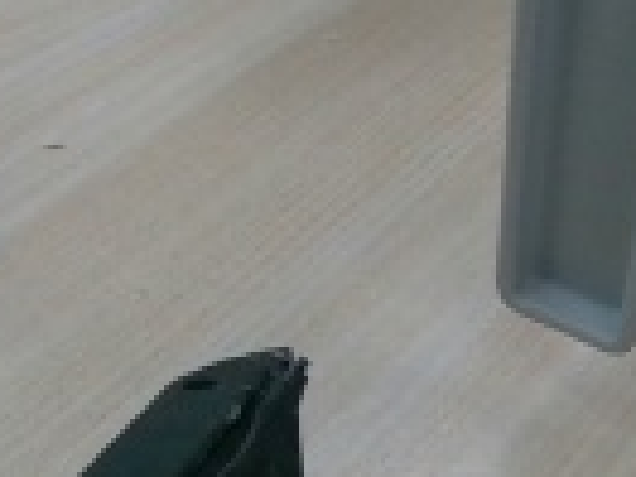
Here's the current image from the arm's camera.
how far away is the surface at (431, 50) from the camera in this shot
The camera is 23.2cm from the surface at (431, 50).
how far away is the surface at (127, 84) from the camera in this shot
The camera is 23.2cm from the surface at (127, 84).
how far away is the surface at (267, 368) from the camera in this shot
The camera is 9.6cm from the surface at (267, 368).
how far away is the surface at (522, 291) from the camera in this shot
The camera is 14.5cm from the surface at (522, 291).
